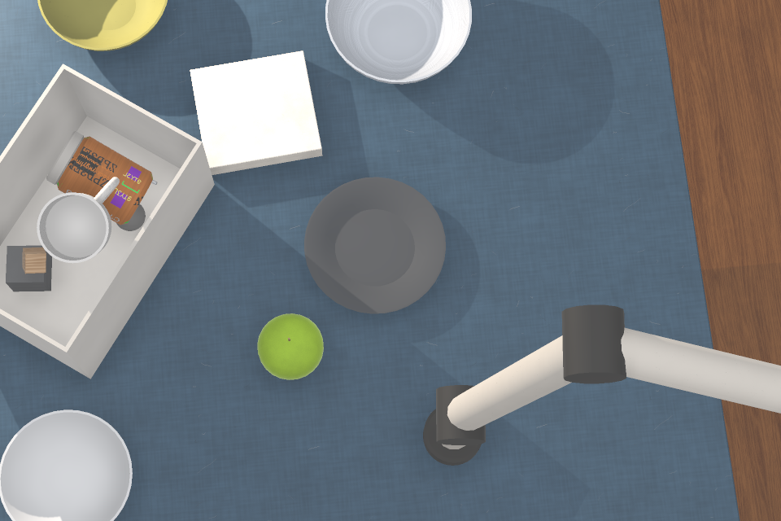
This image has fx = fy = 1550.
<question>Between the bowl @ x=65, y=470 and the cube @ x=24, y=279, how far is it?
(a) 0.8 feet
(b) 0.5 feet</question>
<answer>a</answer>
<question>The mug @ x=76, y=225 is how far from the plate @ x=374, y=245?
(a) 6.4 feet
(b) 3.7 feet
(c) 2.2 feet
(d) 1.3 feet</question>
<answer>d</answer>
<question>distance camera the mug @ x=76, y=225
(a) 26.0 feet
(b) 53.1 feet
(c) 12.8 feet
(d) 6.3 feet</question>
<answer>d</answer>
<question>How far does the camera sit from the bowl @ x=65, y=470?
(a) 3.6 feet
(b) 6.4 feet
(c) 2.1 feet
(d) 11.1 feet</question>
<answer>b</answer>
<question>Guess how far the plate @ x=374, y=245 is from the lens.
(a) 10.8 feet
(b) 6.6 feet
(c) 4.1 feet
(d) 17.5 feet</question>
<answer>b</answer>
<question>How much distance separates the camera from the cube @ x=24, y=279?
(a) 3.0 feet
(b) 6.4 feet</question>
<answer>b</answer>
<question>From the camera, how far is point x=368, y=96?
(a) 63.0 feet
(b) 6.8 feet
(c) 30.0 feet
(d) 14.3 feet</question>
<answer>b</answer>
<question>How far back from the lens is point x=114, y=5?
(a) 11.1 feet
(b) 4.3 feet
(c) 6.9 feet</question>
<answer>c</answer>
